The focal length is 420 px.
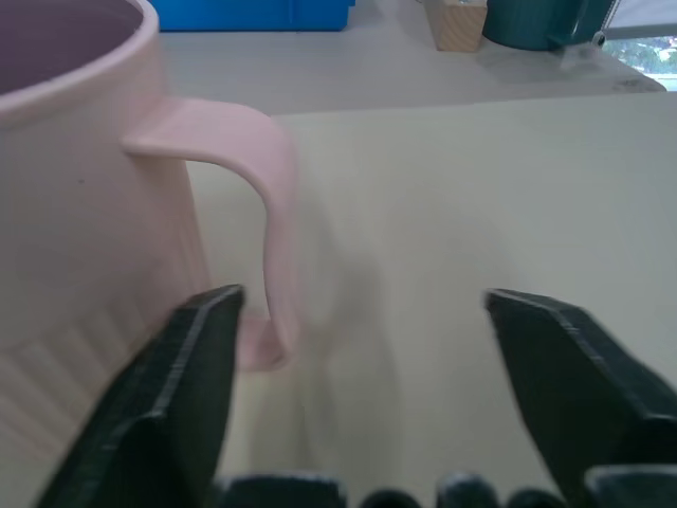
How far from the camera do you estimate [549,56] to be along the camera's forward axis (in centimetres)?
35.4

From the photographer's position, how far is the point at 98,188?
0.245ft

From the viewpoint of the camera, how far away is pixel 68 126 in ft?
0.22

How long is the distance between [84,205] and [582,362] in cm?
8.9

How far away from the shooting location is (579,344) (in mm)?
68

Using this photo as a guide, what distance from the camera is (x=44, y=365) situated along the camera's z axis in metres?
0.09

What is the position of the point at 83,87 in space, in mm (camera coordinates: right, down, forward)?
(-40, -27, 66)

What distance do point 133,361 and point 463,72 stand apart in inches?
13.15

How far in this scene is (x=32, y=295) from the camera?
0.08 m

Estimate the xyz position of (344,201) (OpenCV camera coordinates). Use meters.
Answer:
(0.005, -0.024, 0.190)

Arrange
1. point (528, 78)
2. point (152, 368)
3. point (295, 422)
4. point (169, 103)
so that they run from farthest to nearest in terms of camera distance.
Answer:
point (528, 78) > point (295, 422) > point (169, 103) > point (152, 368)

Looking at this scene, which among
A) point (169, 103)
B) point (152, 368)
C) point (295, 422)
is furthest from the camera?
point (295, 422)

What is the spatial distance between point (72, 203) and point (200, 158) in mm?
23

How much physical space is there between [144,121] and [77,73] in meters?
0.01

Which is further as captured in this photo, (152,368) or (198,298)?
(198,298)

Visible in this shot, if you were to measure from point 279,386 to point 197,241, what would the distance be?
0.05 m

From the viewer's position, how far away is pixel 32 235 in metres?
0.07

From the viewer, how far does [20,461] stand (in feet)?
0.35

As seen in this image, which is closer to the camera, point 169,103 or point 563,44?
point 169,103

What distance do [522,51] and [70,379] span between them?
15.73 inches

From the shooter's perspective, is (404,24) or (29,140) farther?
(404,24)

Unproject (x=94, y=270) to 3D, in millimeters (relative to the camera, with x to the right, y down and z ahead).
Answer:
(-47, 3, 81)

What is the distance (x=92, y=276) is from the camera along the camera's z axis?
81 millimetres
